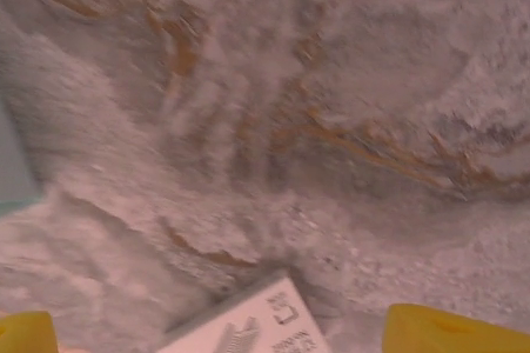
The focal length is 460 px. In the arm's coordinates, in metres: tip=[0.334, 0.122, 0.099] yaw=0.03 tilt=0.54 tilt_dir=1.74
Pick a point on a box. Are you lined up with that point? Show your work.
Box: at (261, 337)
Going straight down, the gripper lands at: (236, 267)
Offset right in the picture ≈ 0.009 m
Offset up in the picture ≈ -0.022 m
Picture right, in the arm's axes = (cos(yaw), sin(yaw)) = (cos(0.03), sin(0.03)) = (1.000, 0.030)
Picture up, in the arm's axes = (-sin(yaw), cos(yaw)) = (-0.030, 1.000)
Move = offset right * picture right + offset up * picture up = 0.009 * (1.000, 0.030) + (-0.022) * (-0.030, 1.000) = (0.010, -0.022) m
Goal = tip + move = (0.334, 0.122) + (0.010, -0.022) = (0.344, 0.100) m
Length of the move = sqrt(0.010^2 + (-0.022)^2) = 0.024 m
Lined up (within 0.02 m)? 0.024 >= 0.02, so no
